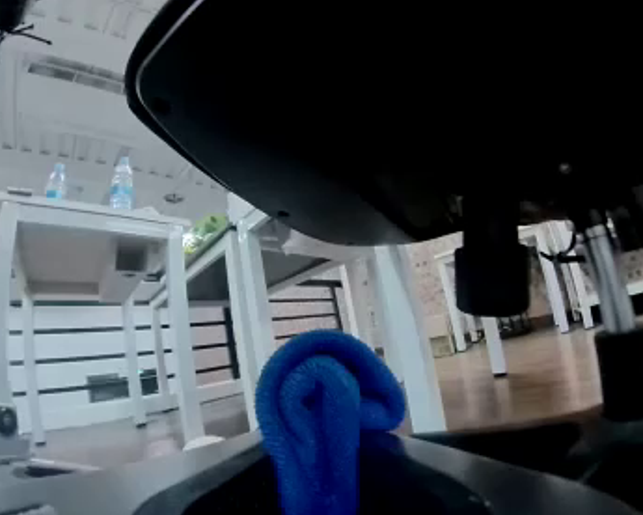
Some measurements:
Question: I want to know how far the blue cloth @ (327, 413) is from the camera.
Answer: 8.1cm

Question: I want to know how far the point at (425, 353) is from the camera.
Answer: 50.1cm

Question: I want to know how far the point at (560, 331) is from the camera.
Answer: 154.6cm

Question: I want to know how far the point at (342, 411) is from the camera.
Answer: 8.0cm

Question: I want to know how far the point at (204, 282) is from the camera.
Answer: 139.3cm

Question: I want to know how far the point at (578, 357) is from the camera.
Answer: 83.9cm

